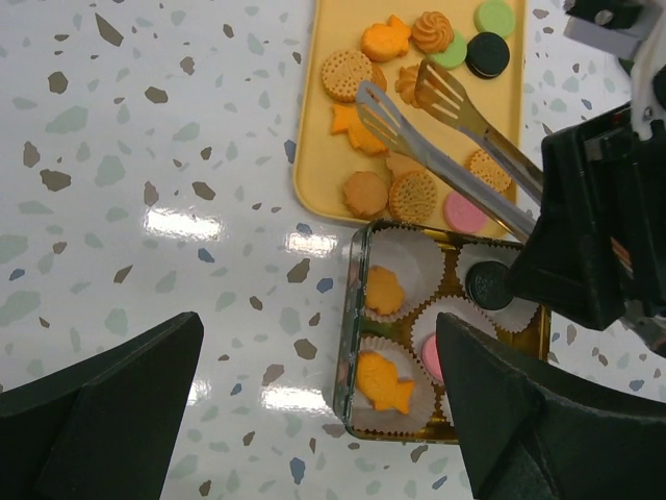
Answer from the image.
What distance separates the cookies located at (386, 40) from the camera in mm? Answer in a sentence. From the viewpoint of this photo, the cookies located at (386, 40) are 378 mm away.
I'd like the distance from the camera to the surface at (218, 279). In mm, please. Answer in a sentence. From where the picture was taken, the surface at (218, 279) is about 339 mm away.
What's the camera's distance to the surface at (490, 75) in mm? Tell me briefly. The camera depth at the surface at (490, 75) is 408 mm.
